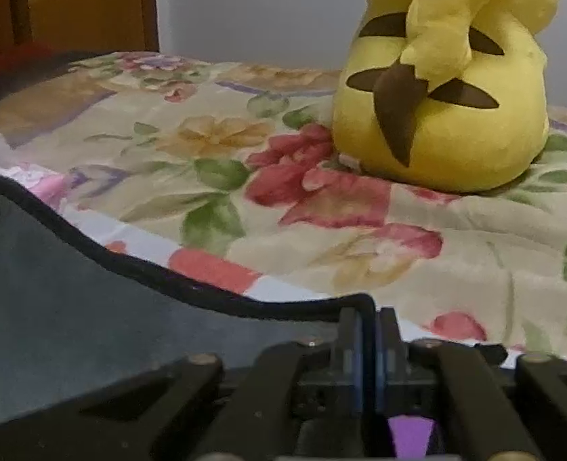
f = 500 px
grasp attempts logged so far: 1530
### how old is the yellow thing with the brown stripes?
Can't tell its age from a photo.

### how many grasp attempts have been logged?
1530 grasp attempts have been logged so far.

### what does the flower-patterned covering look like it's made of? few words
Woven fabric

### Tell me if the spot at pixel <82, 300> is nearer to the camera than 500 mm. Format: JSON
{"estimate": true}

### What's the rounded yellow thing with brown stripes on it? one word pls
Plush

